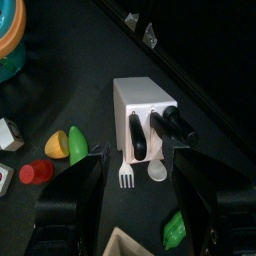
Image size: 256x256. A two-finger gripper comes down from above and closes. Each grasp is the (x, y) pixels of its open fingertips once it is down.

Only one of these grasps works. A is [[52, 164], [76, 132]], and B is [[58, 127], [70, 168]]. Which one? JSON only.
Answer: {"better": "B", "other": "slips"}

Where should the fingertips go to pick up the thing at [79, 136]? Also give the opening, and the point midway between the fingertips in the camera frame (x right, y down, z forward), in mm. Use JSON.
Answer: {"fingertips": [[58, 126], [76, 167]], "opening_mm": 69, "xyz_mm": [-117, 22, 302]}

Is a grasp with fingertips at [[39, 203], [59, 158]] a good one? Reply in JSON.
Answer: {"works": false, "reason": "slips"}

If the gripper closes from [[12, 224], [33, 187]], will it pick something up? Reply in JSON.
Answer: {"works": false, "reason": "finger_hits_object"}

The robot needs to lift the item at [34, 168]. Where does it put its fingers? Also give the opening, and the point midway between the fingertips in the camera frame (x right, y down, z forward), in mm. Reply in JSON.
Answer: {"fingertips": [[38, 152], [38, 192]], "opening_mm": 49, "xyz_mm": [-148, 50, 257]}

